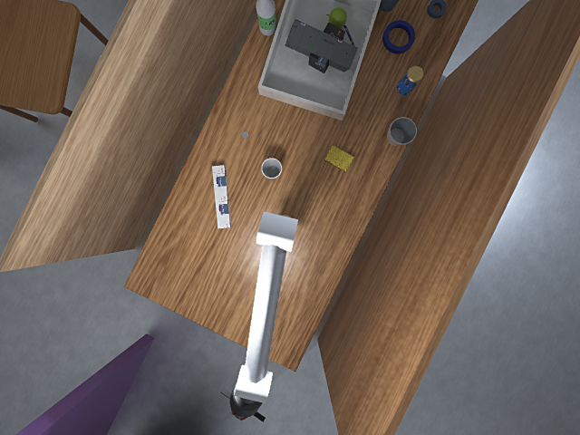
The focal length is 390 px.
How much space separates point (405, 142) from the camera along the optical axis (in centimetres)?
130.9

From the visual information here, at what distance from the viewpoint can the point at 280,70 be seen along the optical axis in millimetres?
1370

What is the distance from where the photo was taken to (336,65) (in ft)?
4.347

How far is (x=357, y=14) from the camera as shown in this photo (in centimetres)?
137.1

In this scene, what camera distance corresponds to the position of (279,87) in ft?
4.491

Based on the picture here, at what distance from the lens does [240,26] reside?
1920mm

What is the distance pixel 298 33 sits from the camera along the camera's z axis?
126.0 centimetres

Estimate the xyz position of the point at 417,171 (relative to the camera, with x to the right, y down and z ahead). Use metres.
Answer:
(0.530, -0.191, 1.642)

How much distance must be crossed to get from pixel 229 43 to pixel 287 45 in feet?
2.274

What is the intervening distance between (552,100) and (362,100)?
63.1 centimetres

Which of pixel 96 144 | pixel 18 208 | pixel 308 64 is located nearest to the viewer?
pixel 96 144

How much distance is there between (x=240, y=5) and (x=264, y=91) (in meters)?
0.728

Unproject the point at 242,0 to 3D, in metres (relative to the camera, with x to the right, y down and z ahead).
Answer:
(-0.215, -0.982, 1.785)

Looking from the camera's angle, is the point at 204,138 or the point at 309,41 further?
the point at 204,138

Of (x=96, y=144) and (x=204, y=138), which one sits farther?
(x=204, y=138)

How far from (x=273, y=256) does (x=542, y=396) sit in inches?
77.68

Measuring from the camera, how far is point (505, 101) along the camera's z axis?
1075 millimetres

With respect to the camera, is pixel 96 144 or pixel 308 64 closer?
pixel 96 144

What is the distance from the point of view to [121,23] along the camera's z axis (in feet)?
3.512

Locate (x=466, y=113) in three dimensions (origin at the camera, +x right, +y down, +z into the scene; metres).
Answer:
(0.611, -0.360, 1.369)

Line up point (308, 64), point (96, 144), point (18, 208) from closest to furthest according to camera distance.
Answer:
point (96, 144) → point (308, 64) → point (18, 208)

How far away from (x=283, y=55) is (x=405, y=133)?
502mm

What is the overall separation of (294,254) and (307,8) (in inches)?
33.64
